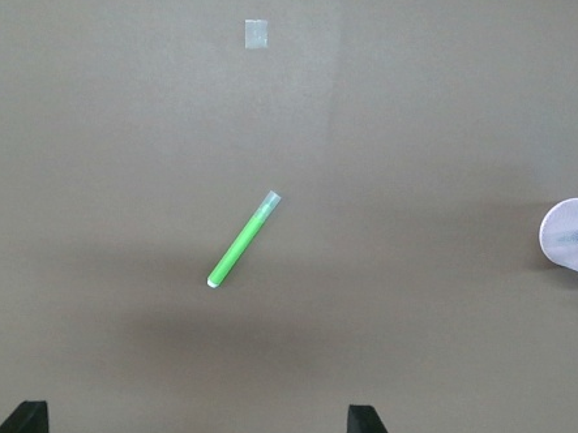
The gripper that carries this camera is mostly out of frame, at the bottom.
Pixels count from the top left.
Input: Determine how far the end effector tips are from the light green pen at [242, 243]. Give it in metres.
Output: approx. 0.422 m
